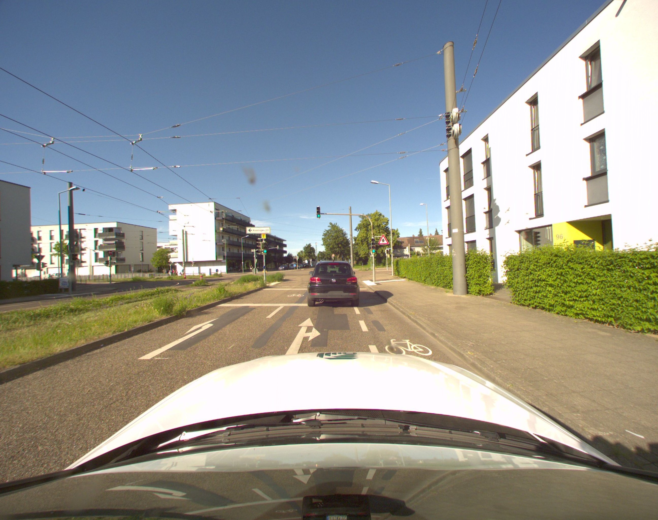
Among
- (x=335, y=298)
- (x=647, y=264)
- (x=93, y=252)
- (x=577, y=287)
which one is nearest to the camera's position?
(x=647, y=264)

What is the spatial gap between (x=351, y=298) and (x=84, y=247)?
3097 inches

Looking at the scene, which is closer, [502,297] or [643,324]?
[643,324]

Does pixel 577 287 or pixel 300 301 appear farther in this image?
pixel 300 301

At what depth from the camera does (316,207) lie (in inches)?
724

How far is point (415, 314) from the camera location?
260 inches

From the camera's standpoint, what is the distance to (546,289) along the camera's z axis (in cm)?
620

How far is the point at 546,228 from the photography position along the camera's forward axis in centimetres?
1208

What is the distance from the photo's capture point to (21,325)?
7402 millimetres

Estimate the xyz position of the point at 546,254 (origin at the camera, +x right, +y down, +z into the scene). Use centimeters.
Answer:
(525, -9, 607)

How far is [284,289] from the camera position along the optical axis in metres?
14.9

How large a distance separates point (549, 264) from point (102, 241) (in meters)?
79.9

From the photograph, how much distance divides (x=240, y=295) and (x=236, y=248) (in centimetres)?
5935

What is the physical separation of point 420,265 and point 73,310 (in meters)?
16.0

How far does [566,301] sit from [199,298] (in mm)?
11758

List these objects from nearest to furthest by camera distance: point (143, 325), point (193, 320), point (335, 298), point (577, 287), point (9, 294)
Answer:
point (577, 287) < point (143, 325) < point (193, 320) < point (335, 298) < point (9, 294)

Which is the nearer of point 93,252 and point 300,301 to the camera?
point 300,301

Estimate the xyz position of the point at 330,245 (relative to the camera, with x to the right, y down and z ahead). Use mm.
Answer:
(-885, -3377, 66662)

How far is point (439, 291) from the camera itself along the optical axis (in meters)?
10.9

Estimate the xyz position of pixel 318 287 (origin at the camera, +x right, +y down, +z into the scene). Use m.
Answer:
(-0.50, 0.94, 8.22)

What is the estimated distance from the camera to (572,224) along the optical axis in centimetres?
929

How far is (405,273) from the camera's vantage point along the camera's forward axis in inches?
744

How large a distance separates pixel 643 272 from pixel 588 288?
0.99 metres
